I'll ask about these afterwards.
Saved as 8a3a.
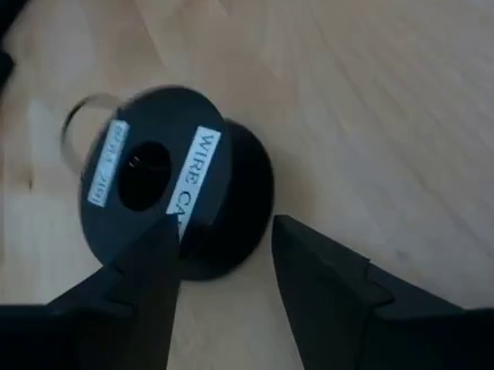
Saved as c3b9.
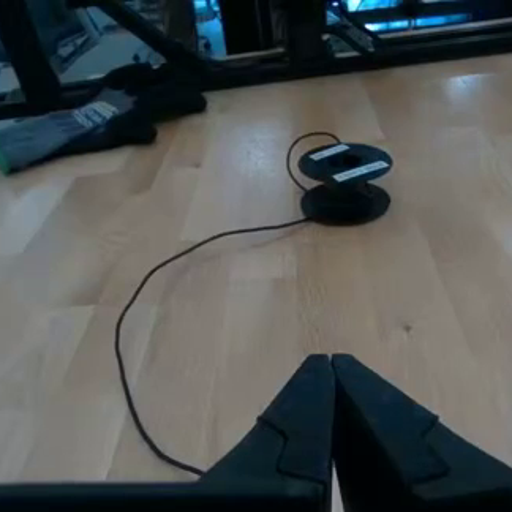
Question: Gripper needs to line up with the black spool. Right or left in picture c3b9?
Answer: right

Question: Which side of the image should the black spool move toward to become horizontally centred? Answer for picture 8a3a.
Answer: right

